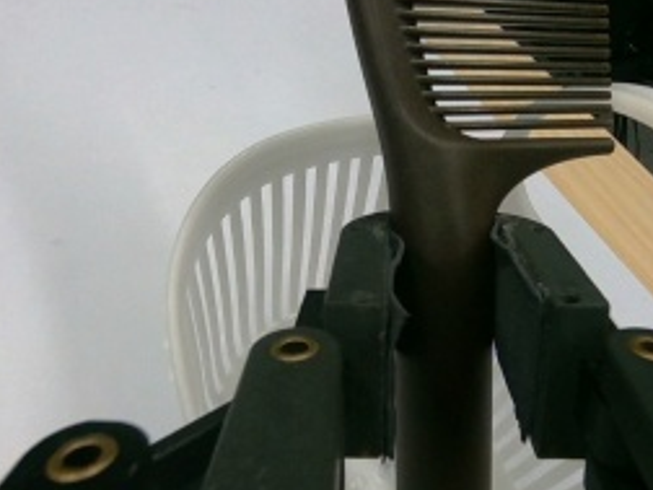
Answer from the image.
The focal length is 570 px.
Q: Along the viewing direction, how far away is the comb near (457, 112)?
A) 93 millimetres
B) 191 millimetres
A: A) 93 millimetres
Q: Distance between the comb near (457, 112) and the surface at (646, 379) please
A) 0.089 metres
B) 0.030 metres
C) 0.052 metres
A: C) 0.052 metres
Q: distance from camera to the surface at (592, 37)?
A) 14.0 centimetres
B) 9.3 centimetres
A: B) 9.3 centimetres
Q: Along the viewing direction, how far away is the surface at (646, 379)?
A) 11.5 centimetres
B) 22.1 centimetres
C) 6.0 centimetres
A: C) 6.0 centimetres
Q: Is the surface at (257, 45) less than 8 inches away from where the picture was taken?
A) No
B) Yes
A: A) No
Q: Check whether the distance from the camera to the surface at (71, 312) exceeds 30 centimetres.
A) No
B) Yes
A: A) No
